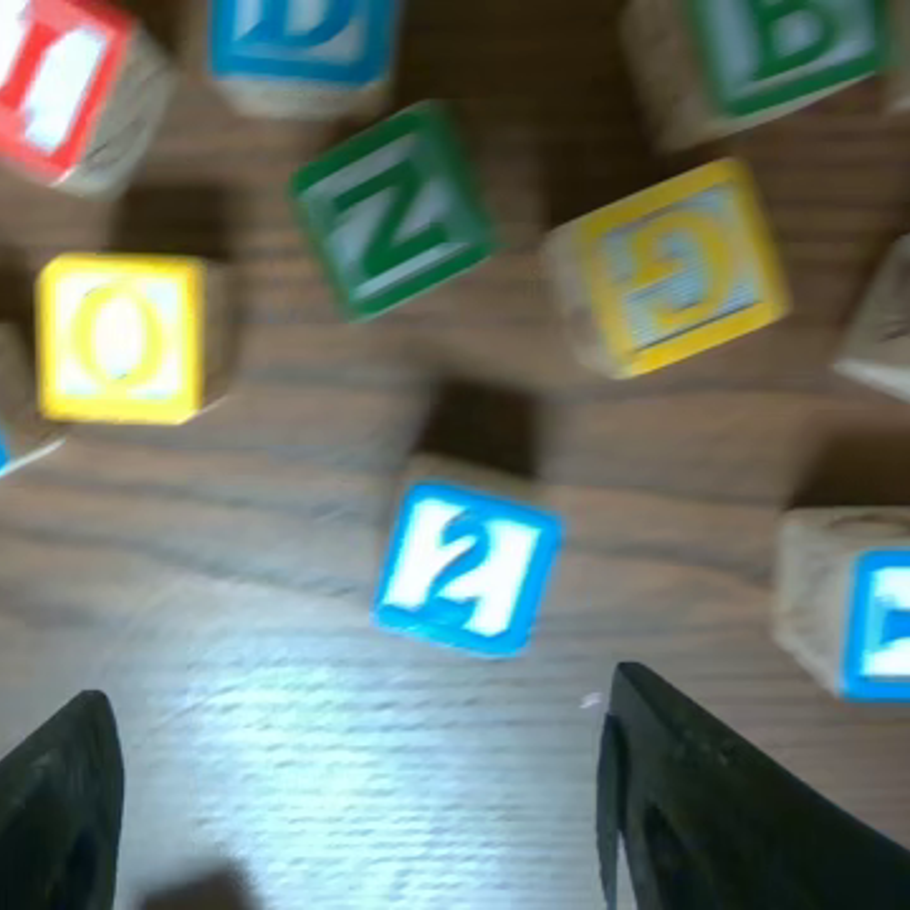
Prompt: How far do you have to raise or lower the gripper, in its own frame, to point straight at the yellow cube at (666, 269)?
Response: up: 0.040 m

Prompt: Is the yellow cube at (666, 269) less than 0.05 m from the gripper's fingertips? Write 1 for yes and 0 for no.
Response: 0

